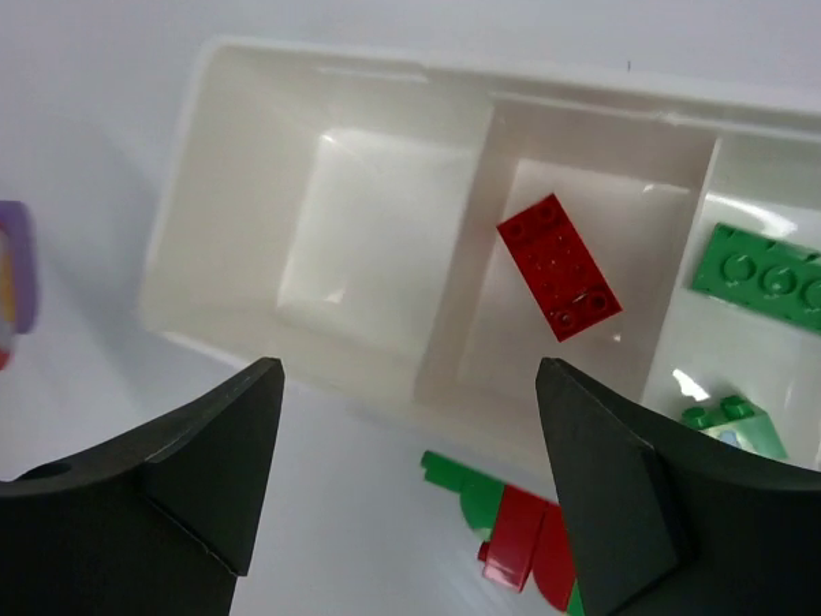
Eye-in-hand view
Which side of the photo is the purple flower-printed brick near (12, 213) not on, right or left? right
If a cursor that belongs on the purple flower-printed brick near (12, 213) sat on the green brick near (780, 280) instead, which way would it be off, left or right? right
Looking at a transparency of this image from its reverse side, is the green brick near (780, 280) to the right or left? left
